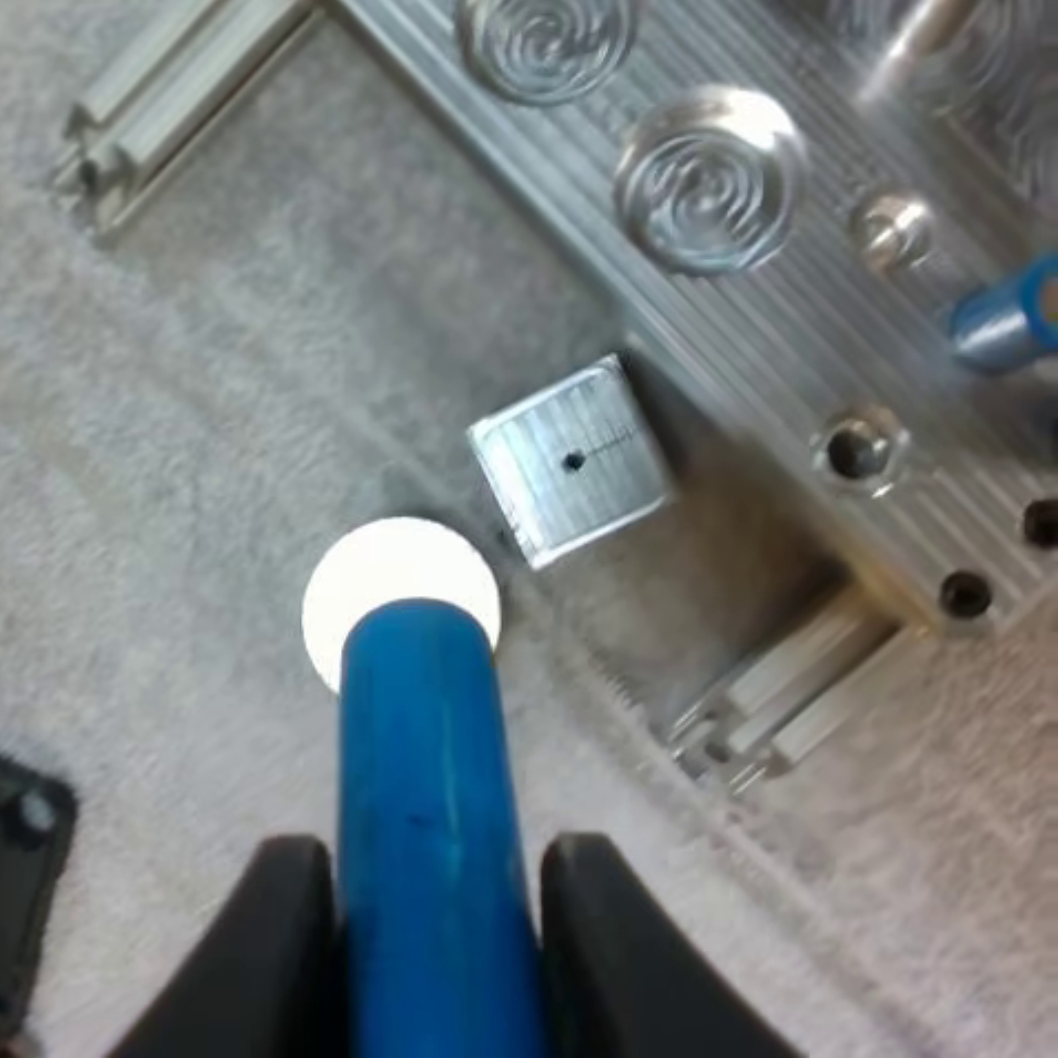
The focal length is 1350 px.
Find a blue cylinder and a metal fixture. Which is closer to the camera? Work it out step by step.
Blue cylinder: at (440, 937), depth ≈ 10.0 cm
Metal fixture: at (573, 460), depth ≈ 33.1 cm
Depths: 10.0 < 33.1
Answer: blue cylinder
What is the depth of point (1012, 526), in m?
0.288
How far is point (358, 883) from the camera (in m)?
0.109
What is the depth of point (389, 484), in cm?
36.8
